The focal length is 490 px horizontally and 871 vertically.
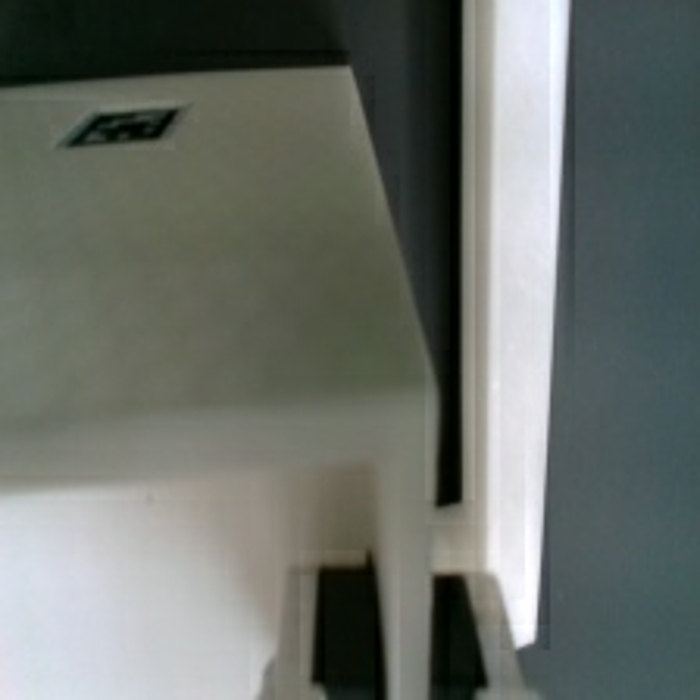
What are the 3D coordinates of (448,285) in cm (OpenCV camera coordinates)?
(3.4, -1.2, 18.0)

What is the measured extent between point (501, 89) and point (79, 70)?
0.414ft

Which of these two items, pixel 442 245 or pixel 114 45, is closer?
pixel 114 45

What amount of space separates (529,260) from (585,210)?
0.045 meters

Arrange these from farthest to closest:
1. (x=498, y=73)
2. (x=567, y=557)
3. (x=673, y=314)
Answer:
(x=567, y=557)
(x=673, y=314)
(x=498, y=73)

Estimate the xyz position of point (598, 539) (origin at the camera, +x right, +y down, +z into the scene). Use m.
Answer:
(0.106, 0.048, 0.217)

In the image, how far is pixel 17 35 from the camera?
148mm

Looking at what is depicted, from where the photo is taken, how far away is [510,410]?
0.530ft

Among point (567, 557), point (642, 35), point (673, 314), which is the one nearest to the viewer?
point (642, 35)

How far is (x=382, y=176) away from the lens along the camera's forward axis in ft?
0.552

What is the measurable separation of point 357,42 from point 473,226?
1.99 inches

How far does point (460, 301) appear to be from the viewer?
0.182 m

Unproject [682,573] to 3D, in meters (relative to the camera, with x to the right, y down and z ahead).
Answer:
(0.150, 0.059, 0.227)

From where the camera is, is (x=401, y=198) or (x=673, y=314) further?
(x=673, y=314)

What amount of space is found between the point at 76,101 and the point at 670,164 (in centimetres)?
19.6

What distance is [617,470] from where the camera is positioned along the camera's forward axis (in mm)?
209

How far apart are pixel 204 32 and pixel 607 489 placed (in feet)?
0.612

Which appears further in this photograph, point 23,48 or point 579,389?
point 579,389

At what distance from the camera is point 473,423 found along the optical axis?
0.183 metres

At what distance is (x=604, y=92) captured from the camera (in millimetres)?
169

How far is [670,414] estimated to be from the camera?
0.204 m

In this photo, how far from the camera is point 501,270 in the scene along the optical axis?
0.149 metres

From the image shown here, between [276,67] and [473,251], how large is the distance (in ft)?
0.239
